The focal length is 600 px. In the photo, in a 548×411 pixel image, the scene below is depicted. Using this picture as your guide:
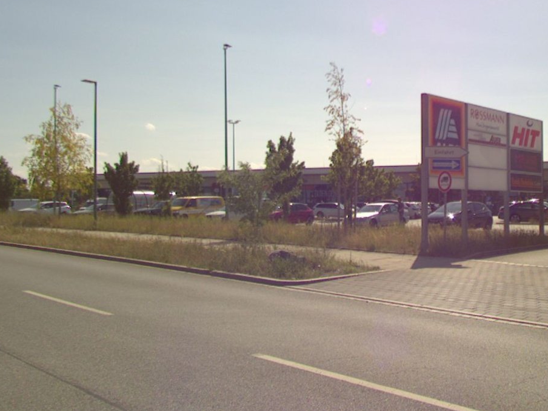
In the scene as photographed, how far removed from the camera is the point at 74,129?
37.5m

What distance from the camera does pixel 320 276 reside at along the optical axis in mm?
12349

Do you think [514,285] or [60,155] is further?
[60,155]

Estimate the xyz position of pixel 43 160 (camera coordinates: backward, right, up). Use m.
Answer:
(-36.57, -13.12, 2.51)

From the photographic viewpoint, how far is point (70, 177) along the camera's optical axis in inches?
1468

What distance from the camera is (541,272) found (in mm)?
12443

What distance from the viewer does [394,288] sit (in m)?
10.8

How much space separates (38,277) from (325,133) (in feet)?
37.9

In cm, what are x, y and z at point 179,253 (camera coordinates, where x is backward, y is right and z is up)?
(-1735, -257, -127)

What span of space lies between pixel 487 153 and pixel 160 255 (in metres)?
11.3

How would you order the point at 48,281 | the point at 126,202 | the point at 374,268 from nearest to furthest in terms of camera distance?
the point at 48,281, the point at 374,268, the point at 126,202

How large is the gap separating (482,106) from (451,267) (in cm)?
817

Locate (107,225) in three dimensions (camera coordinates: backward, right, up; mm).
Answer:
(-30134, -7842, -925)

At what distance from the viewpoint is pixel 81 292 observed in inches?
415

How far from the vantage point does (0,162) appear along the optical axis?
53911 millimetres

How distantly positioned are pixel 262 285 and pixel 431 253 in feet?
19.6

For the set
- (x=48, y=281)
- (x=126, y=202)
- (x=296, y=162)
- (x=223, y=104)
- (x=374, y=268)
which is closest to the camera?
(x=48, y=281)

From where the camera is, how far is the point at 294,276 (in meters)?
12.2

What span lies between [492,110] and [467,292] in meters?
11.7

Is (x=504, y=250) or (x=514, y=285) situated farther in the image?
(x=504, y=250)

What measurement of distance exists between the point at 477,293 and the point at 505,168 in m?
11.8

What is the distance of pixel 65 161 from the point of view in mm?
38079

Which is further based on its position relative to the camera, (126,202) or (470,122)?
(126,202)
